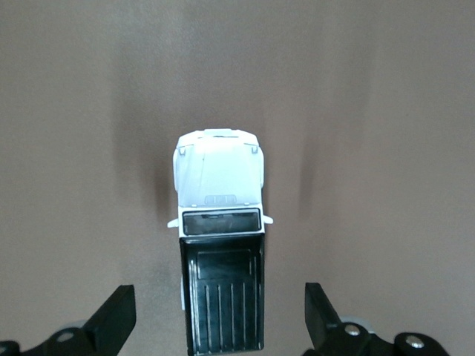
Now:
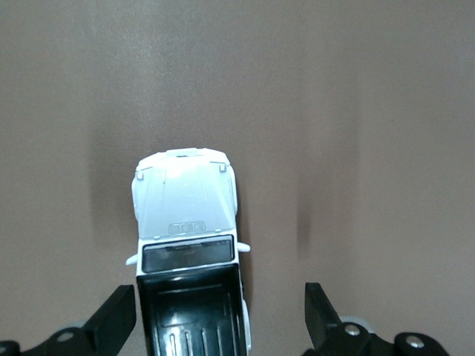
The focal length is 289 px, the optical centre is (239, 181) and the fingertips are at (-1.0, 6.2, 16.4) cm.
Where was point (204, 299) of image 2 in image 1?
[234, 260]
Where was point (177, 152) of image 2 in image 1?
[213, 132]
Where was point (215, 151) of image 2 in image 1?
[248, 133]
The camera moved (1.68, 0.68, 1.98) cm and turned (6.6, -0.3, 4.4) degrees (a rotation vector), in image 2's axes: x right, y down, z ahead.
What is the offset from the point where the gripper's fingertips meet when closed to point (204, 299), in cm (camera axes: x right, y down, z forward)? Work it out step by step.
Same point in image 1: (234, 260)
Lens distortion: small
Corrected for the turn = (234, 260) rotated by (-6.6, 0.3, -4.4) degrees = (243, 297)
Parallax in x = 243 - 204 = 39 px
Pixels from centre = 243 - 239 = 4 px
Depth = (focal length * move right - pixels from centre * move ahead) / parallax = (289 * 1.68 - 4 * 1.98) / 39 = (485.52 - 7.92) / 39 = 477.6 / 39 = 12.2 cm
Right of the camera = (x - centre x) * depth / focal length = (204 - 239) * 12.2 / 289 = -1.5 cm
Down from the camera = (y - centre y) * depth / focal length = (299 - 181) * 12.2 / 289 = 5.0 cm
Offset = (right, down, depth) - fingertips = (-1.5, 5.0, 12.2) - (-1.0, 6.2, 16.4) = (-0.5, -1.2, -4.2) cm
Would the fingertips close on that exact spot? maybe
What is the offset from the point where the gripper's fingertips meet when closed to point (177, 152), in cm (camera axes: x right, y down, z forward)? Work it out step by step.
Same point in image 1: (213, 132)
Lens distortion: small
Corrected for the turn = (213, 132) rotated by (-6.6, 0.3, -4.4) degrees = (212, 168)
Parallax in x = 212 - 177 = 35 px
Pixels from centre = 212 - 239 = -27 px
Depth = (focal length * move right - pixels from centre * move ahead) / parallax = (289 * 1.68 - (-27) * 1.98) / 35 = (485.52 - (-53.46)) / 35 = 538.98 / 35 = 15.4 cm
Right of the camera = (x - centre x) * depth / focal length = (177 - 239) * 15.4 / 289 = -3.3 cm
Down from the camera = (y - centre y) * depth / focal length = (152 - 181) * 15.4 / 289 = -1.5 cm
Offset = (right, down, depth) - fingertips = (-3.3, -1.5, 15.4) - (-1.0, 6.2, 16.4) = (-2.3, -7.7, -1.0) cm
Would the fingertips close on that exact spot? no
